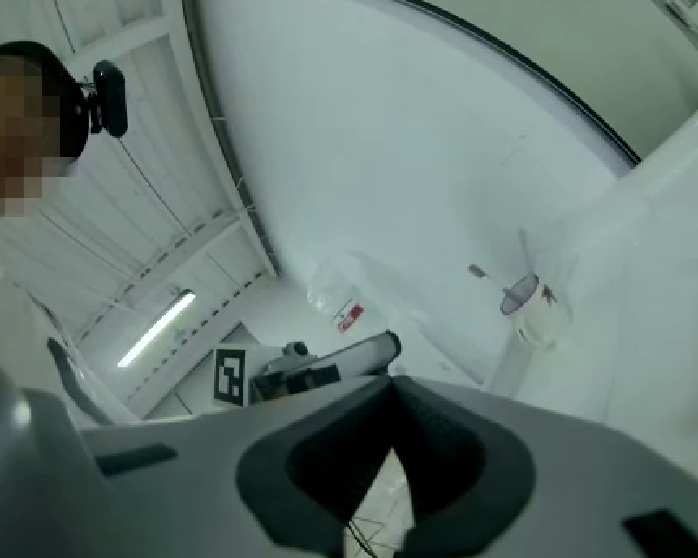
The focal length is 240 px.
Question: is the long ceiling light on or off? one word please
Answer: on

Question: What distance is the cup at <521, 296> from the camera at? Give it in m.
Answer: 0.312 m or so.

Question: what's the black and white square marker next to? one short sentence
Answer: it's next to a grey and black piece of equipment.

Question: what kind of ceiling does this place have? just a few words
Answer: white panels with beams

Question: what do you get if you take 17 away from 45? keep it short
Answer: it's 28

